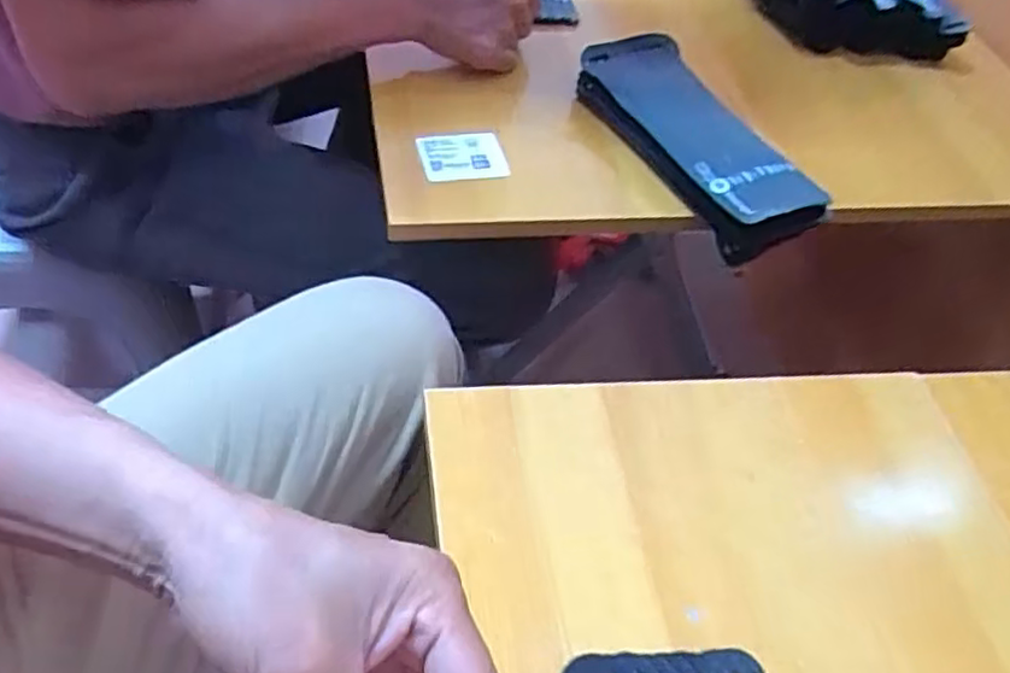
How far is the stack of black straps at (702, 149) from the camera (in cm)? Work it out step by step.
Edge pixels: (607, 41), (787, 239)
Physical size: about 19.6 cm
Size in pixels = sqrt((787 - 607)^2 + (239 - 41)^2) = 268 px
Focal length: about 770 px
Distance from the camera = focal length * physical size / size in pixels = 770 * 19.6 / 268 = 56.3 cm
